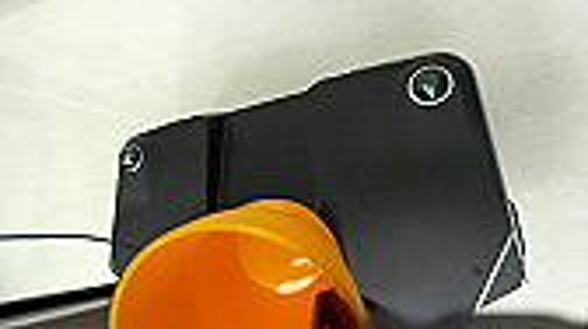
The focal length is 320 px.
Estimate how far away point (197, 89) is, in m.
0.94
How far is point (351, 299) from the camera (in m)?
0.11
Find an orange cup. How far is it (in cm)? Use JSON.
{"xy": [236, 271], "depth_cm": 16.2}
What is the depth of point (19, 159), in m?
1.27
